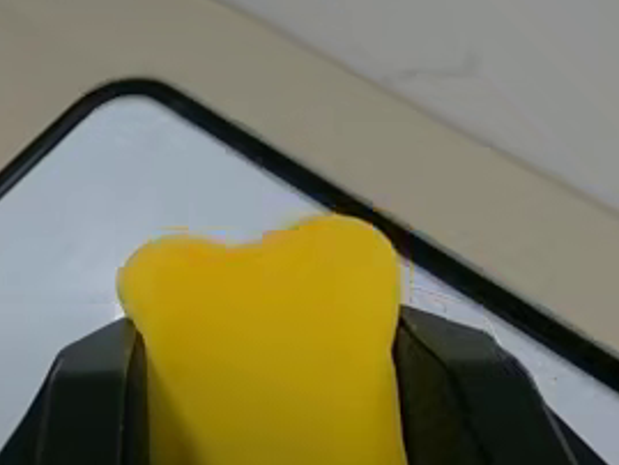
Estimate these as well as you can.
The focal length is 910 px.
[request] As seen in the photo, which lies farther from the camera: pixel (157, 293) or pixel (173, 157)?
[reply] pixel (173, 157)
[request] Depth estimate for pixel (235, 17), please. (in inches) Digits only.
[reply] 26.3
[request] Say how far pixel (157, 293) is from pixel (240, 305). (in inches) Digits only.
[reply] 0.4
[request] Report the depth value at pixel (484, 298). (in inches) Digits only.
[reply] 5.1
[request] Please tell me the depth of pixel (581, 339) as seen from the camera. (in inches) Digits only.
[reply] 4.9
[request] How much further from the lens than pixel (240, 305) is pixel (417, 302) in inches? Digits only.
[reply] 1.2
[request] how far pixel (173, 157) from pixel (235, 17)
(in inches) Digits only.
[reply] 21.1
